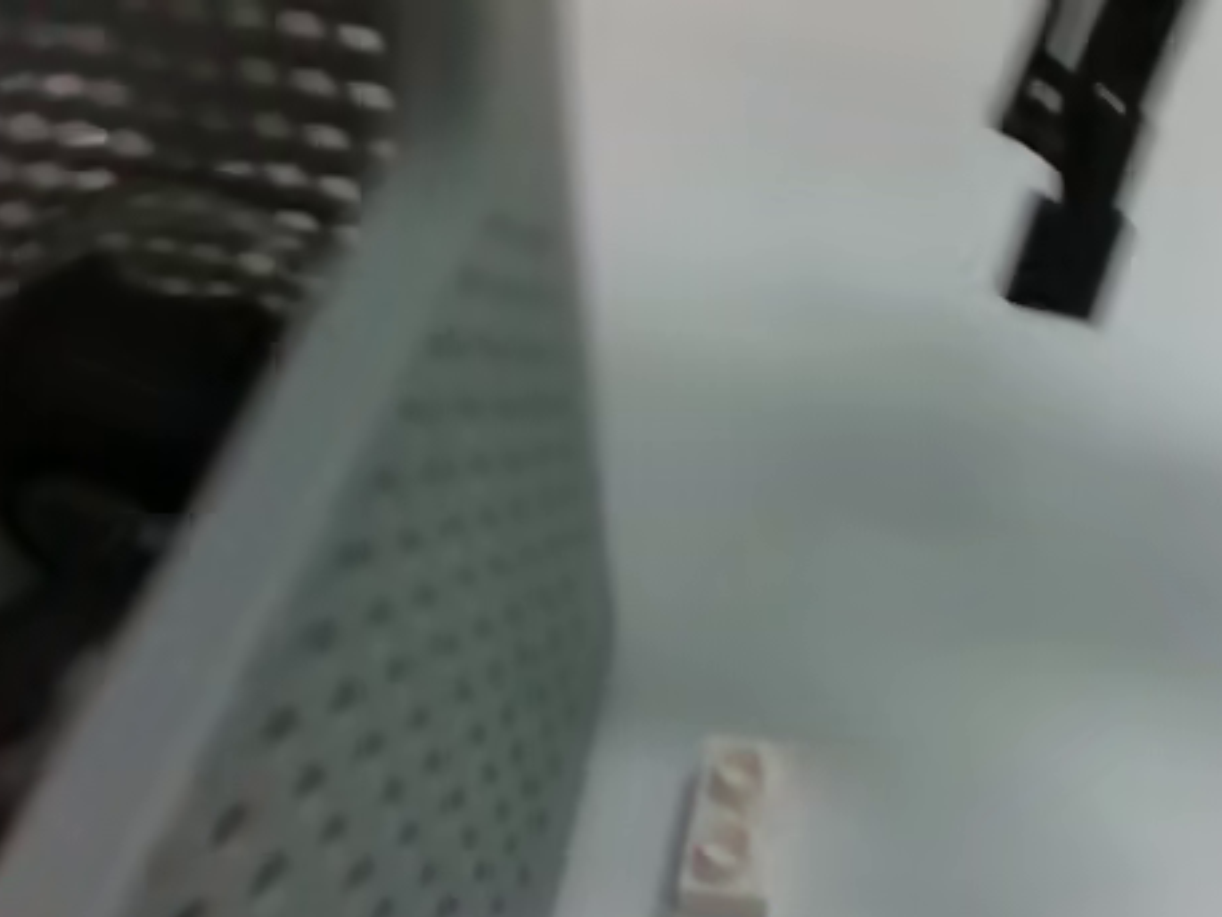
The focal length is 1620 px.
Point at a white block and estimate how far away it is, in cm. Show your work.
Position in the image: (720, 880)
Opposite edges: (688, 826), (765, 834)
Size in the image = sqrt((765 - 688)**2 + (834 - 826)**2) = 77 px
Physical size ~ 1.4 cm
Depth = focal length * physical size / size in the image = 1620 * 1.4 / 77 = 29.5 cm
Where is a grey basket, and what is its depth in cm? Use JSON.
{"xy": [303, 808], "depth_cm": 16.0}
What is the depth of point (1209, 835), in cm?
29.0
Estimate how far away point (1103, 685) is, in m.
0.309
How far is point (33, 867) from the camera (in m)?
0.116
